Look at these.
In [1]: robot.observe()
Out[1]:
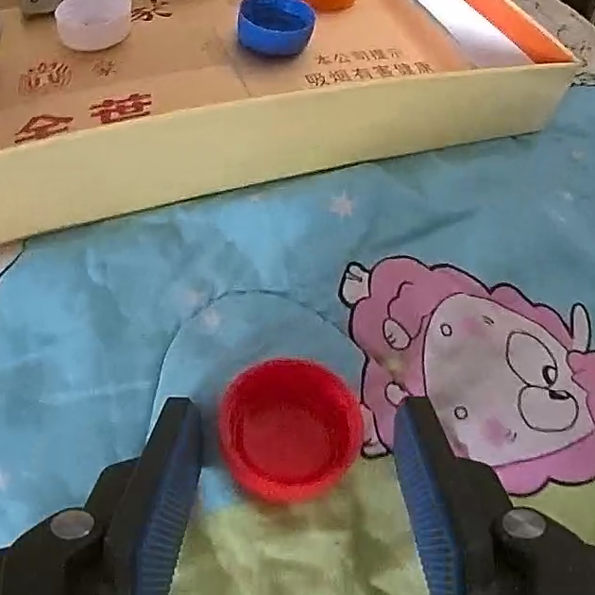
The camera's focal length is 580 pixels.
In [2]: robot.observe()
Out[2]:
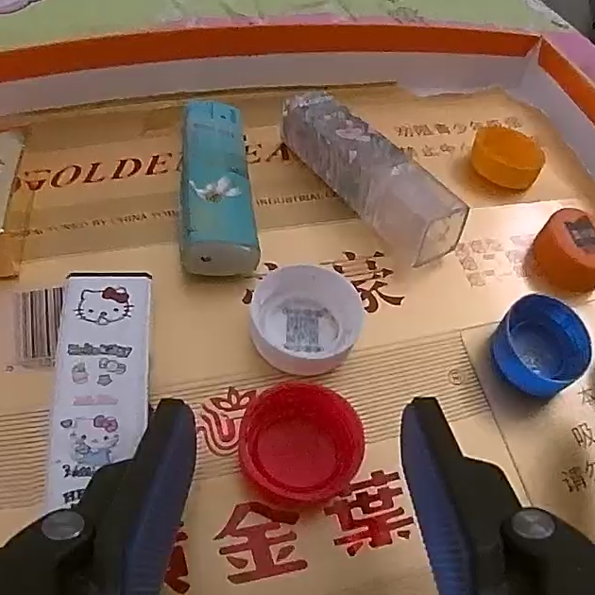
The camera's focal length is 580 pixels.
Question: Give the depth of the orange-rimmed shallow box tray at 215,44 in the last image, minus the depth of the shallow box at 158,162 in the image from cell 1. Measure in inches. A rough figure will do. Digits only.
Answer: 3

